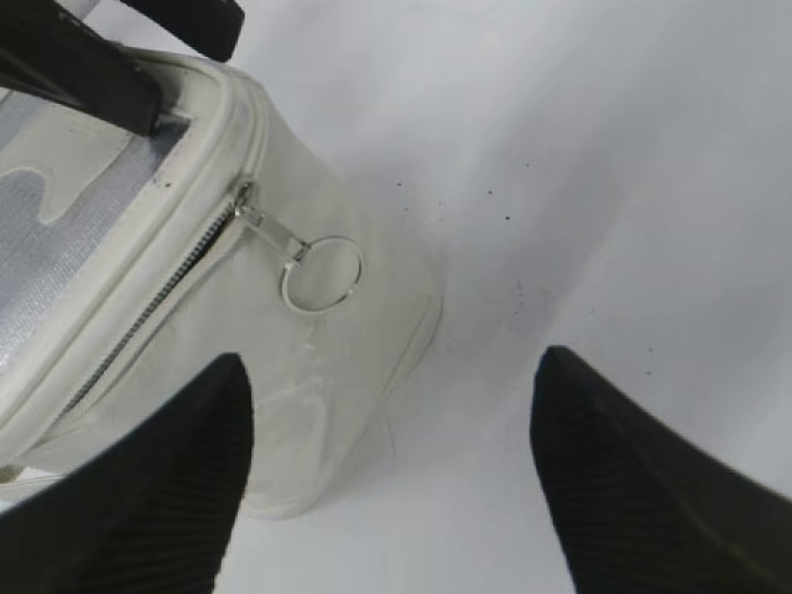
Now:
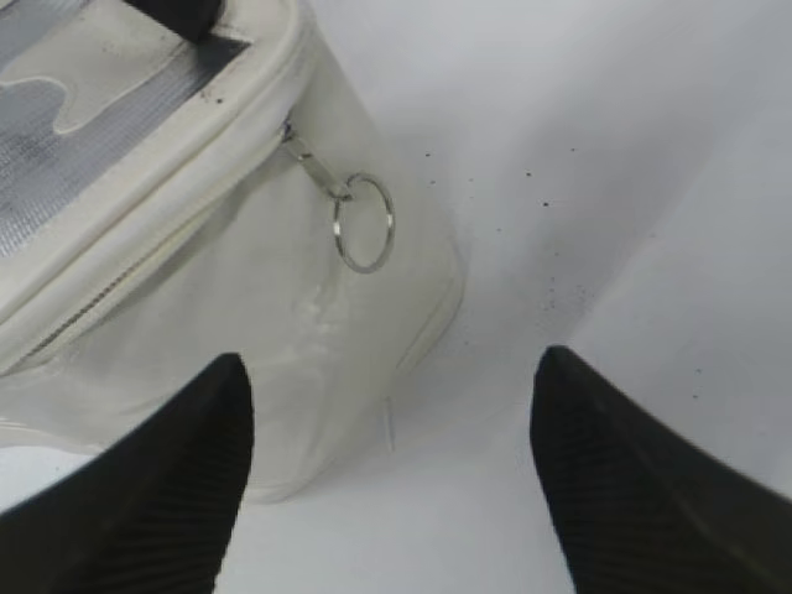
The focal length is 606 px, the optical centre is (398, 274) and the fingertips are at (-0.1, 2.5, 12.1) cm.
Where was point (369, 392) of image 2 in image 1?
[366, 408]
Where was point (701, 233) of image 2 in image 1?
[649, 229]
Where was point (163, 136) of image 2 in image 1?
[127, 222]
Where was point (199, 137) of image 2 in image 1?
[155, 221]
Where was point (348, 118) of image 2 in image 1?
[298, 176]
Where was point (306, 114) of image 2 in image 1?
[254, 182]
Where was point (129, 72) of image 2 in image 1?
[96, 154]
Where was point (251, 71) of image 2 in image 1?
[191, 153]
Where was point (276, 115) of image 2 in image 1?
[216, 191]
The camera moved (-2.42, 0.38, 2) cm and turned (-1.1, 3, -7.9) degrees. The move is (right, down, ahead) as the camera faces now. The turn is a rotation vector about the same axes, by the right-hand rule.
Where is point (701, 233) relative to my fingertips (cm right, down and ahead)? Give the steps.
Same point in image 1: (649, 229)
Lens distortion: small
With the camera's turn undone = (649, 229) rotated by (1.1, -3, 7.9) degrees = (617, 250)
Shift in x = 617 - 701 = -84 px
Pixels from centre = 617 - 398 = 219 px
Depth = (focal length * move right - pixels from centre * move ahead) / shift = (606 * (-2.42) - 219 * 2) / (-84) = (-1466.52 - 438) / (-84) = -1904.52 / (-84) = 22.7 cm
Right of the camera ~ 11.2 cm
Down from the camera ~ -1.5 cm
From the fingertips = (right, down, depth) - fingertips = (11.2, -1.5, 22.7) - (-0.1, 2.5, 12.1) = (11.3, -4.0, 10.6) cm
Between the fingers? no
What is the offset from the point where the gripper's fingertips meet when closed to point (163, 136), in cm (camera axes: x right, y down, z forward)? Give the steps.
Same point in image 1: (127, 222)
Lens distortion: small
With the camera's turn undone = (127, 222) rotated by (1.1, -3, 7.9) degrees = (98, 169)
Shift in x = 98 - 163 = -65 px
Pixels from centre = 98 - 398 = -300 px
Depth = (focal length * move right - pixels from centre * move ahead) / shift = (606 * (-2.42) - (-300) * 2) / (-65) = (-1466.52 - (-600)) / (-65) = -866.52 / (-65) = 13.3 cm
Right of the camera = (x - centre x) * depth / focal length = (163 - 398) * 13.3 / 606 = -5.2 cm
Down from the camera = (y - centre y) * depth / focal length = (136 - 274) * 13.3 / 606 = -3.0 cm
From the fingertips = (right, down, depth) - fingertips = (-5.2, -3.0, 13.3) - (-0.1, 2.5, 12.1) = (-5.1, -5.5, 1.2) cm
Between the fingers? no
